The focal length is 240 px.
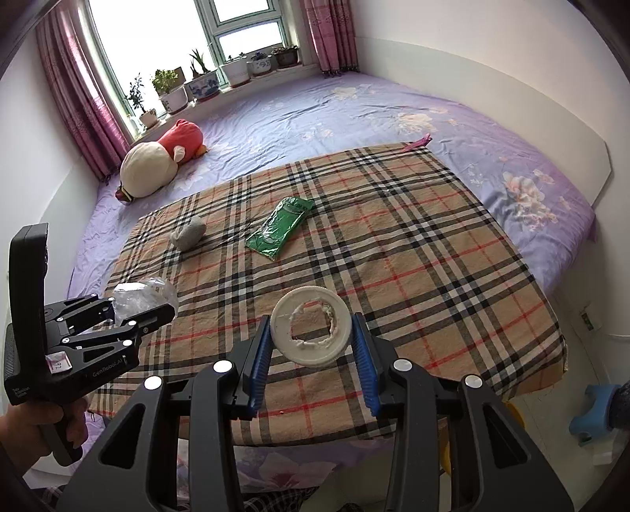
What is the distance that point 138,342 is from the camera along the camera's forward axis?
0.451 ft

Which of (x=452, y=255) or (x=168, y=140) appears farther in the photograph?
(x=168, y=140)

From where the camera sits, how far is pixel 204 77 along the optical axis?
1158 mm

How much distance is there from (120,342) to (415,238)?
0.903ft

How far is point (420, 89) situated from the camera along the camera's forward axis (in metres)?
1.09

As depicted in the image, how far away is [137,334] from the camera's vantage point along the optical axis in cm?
13.8

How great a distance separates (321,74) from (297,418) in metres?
2.04

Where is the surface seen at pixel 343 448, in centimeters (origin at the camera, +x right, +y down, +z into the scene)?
(5.1, 33.1, 32.7)

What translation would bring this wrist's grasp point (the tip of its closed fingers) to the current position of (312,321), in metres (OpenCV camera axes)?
(-0.003, 0.017, 0.072)

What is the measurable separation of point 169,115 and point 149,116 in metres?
0.16

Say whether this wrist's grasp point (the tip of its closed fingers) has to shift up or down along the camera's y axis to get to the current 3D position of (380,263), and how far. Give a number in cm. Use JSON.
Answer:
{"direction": "up", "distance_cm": 3.2}

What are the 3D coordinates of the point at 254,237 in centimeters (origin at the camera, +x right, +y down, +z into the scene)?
(-7.0, -2.5, 27.5)

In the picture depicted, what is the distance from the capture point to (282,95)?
1362mm

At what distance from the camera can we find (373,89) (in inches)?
47.85

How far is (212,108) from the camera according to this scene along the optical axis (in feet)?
4.51

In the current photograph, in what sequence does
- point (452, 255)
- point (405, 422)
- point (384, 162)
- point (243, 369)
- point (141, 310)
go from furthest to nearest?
point (384, 162), point (452, 255), point (141, 310), point (243, 369), point (405, 422)

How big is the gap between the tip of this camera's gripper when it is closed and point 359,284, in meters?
0.10

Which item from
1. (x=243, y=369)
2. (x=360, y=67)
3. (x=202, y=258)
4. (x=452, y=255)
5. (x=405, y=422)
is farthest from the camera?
(x=360, y=67)

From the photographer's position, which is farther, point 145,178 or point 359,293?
point 145,178

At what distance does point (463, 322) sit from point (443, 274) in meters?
0.05

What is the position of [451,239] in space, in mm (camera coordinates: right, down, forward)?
(142, -20, 223)

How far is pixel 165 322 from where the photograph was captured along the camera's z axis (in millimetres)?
178

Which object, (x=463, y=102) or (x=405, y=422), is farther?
(x=463, y=102)

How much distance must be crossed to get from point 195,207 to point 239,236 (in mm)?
147

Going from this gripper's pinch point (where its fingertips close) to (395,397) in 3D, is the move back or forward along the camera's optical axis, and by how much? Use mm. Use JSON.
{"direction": "back", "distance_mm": 66}

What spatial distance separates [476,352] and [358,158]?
0.32m

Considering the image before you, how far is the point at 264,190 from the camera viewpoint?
34.8cm
